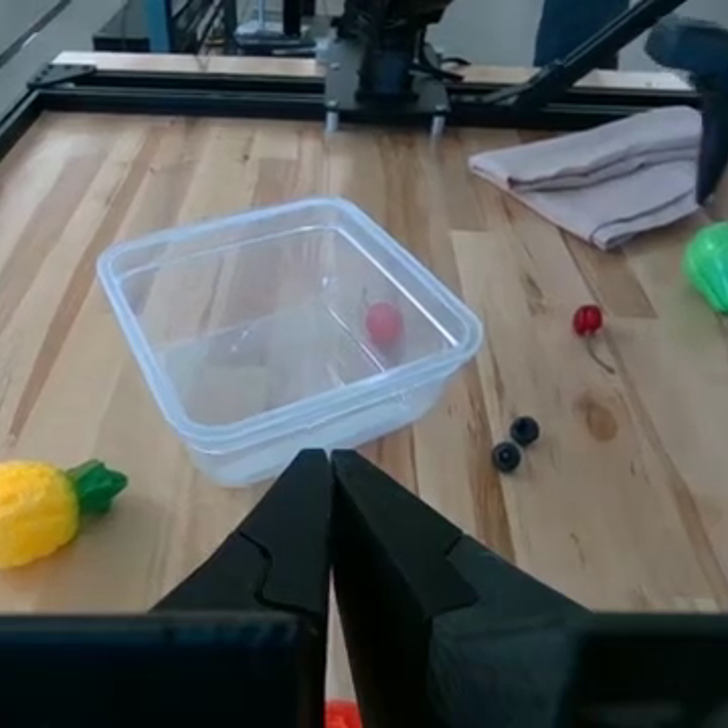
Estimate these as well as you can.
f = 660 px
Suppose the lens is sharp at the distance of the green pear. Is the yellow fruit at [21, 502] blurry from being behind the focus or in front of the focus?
in front of the focus
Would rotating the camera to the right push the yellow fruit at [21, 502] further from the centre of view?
yes
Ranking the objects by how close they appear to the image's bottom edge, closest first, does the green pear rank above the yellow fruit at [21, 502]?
no
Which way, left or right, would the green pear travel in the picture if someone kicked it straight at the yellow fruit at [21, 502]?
left
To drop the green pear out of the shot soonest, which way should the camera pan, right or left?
left
